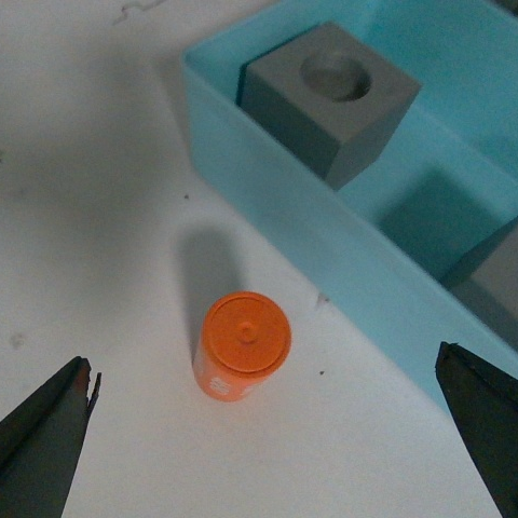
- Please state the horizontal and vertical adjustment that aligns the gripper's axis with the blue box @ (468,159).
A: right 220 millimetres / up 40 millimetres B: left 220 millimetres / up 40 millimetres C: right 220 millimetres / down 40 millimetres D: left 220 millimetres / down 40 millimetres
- C: right 220 millimetres / down 40 millimetres
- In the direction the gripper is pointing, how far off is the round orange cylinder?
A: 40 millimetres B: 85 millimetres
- B: 85 millimetres
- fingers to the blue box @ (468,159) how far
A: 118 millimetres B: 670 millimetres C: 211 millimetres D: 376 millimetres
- D: 376 millimetres
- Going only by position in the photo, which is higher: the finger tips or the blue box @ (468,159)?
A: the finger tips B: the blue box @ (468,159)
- B: the blue box @ (468,159)
